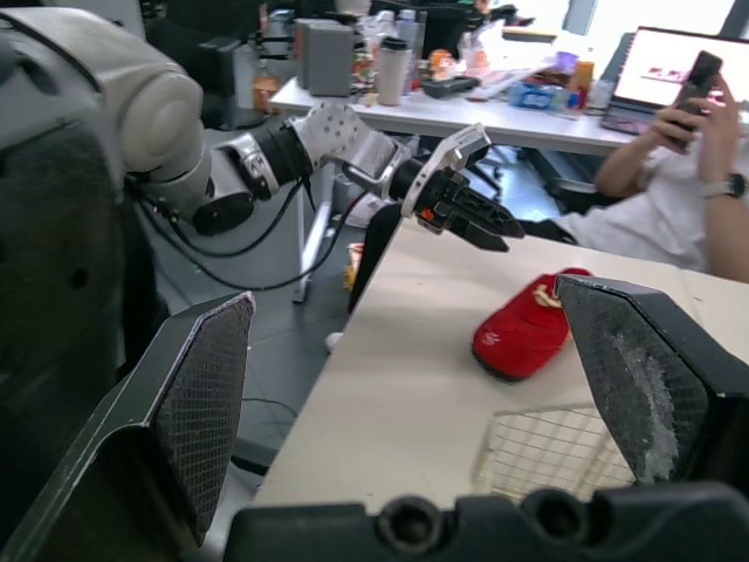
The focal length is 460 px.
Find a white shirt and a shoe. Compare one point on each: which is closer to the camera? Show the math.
White shirt: at (657, 225), depth: about 89.5 cm
Shoe: at (527, 333), depth: about 42.7 cm
Depths: 42.7 < 89.5
Answer: shoe
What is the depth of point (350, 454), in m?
0.361
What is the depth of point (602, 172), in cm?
105.2
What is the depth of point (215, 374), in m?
0.079
